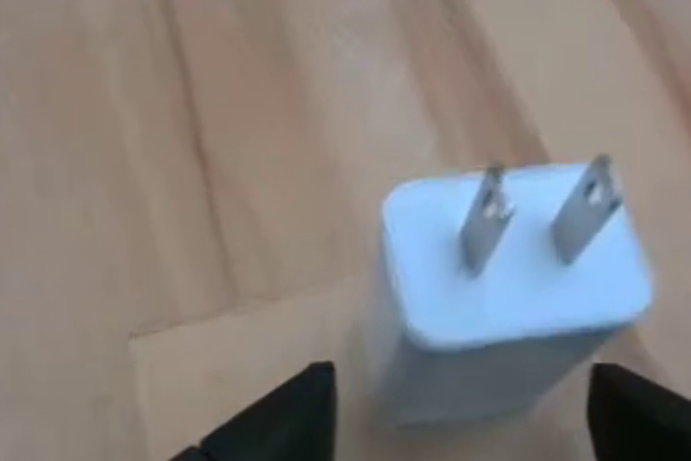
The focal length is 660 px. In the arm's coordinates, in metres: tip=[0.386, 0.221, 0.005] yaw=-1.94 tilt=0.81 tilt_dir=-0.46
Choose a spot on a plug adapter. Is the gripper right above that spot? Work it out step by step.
Plug adapter: at (514, 280)
Spot straight below the gripper: (458, 388)
Gap right in the image ≈ 0.001 m
Gap up in the image ≈ 0.005 m
Image right, in the arm's axes = (cos(yaw), sin(yaw)) = (cos(-1.94), sin(-1.94)) = (-0.361, -0.933)
Image up, in the arm's axes = (-sin(yaw), cos(yaw)) = (0.933, -0.361)
Move = gap right · image right + gap up · image up = 0.001 · (-0.361, -0.933) + 0.005 · (0.933, -0.361) = (0.004, -0.003) m
Goal = tip + move = (0.386, 0.221) + (0.004, -0.003) = (0.390, 0.218) m
Length of the move = √(0.004² + (-0.003)²) = 0.005 m
Lined up (within 0.02 m)? 0.005 < 0.02, so yes
